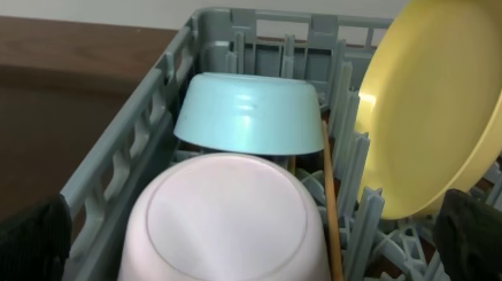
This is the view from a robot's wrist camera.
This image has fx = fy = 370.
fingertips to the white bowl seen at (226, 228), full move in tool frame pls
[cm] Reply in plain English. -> You'd move 1.0 cm left, 6.5 cm down and 6.3 cm forward.
